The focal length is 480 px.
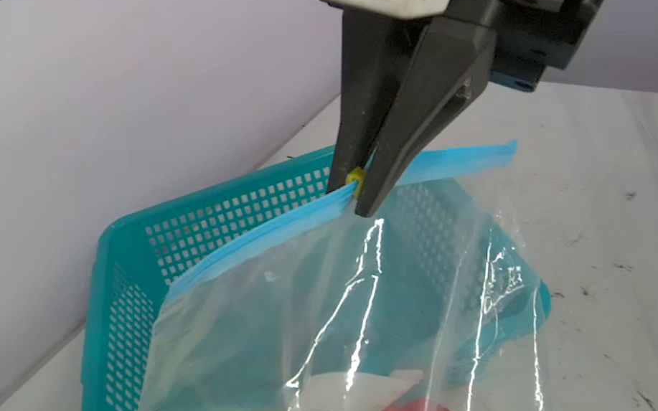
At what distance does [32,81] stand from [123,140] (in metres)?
0.134

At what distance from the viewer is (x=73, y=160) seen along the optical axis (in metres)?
0.505

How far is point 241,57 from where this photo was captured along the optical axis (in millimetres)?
679

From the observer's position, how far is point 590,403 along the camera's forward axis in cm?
44.7

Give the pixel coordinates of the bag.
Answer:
(326, 327)

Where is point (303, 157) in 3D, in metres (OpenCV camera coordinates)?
(-0.032, -0.050, 0.552)

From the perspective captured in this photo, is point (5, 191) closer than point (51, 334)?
Yes

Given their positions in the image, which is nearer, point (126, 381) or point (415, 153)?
point (415, 153)

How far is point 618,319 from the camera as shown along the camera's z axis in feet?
1.639

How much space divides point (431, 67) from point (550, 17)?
0.139ft

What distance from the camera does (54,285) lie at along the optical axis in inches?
20.76

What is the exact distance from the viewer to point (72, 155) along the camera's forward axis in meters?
0.502

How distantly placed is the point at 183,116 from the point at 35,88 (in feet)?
0.682

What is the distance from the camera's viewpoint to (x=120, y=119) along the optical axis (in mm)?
542

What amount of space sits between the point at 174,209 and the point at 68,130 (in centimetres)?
14.8

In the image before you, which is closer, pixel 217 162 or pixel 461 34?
pixel 461 34

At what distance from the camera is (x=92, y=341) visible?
395 millimetres

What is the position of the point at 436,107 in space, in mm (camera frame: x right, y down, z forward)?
(36, -34, 198)
